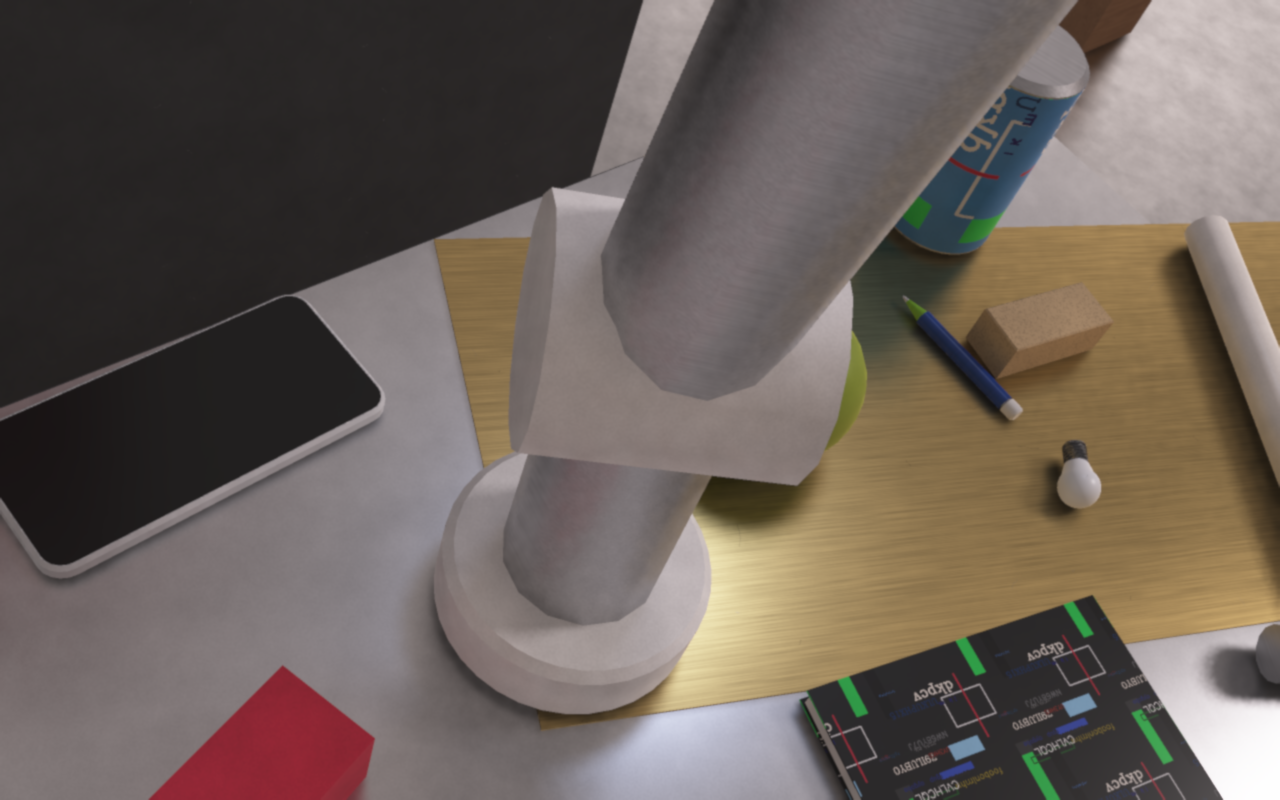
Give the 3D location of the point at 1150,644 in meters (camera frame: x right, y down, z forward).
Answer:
(0.236, 0.113, 0.629)

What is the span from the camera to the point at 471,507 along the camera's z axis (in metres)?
0.541

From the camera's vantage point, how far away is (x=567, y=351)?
0.388 meters

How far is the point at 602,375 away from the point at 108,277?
2.191 ft

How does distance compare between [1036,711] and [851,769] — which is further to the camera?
[1036,711]

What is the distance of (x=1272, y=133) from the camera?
7.830 feet

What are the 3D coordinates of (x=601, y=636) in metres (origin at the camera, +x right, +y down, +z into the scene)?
(-0.015, 0.091, 0.521)

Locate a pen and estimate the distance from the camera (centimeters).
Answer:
(965, 361), 69.6 centimeters

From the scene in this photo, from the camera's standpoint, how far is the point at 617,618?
1.722 ft

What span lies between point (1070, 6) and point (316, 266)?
2.973 ft

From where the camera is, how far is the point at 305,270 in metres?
1.091

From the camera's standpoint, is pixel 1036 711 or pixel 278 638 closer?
pixel 278 638

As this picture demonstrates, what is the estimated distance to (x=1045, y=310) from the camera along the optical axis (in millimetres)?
708

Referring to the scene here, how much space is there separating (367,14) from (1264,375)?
604 mm

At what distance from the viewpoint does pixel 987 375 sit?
692 mm

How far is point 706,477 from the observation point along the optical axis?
460 mm

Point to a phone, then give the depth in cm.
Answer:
[177, 432], 56.1 cm

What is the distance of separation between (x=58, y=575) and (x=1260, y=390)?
1.939ft

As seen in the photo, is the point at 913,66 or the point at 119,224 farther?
the point at 119,224
